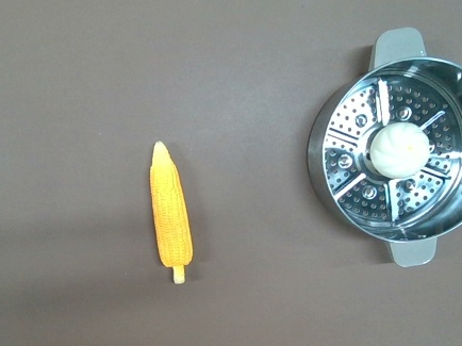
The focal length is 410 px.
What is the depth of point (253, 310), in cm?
64.7
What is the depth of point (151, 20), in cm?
57.3
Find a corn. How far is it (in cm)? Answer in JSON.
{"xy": [171, 226], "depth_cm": 58.2}
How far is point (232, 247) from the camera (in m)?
0.630
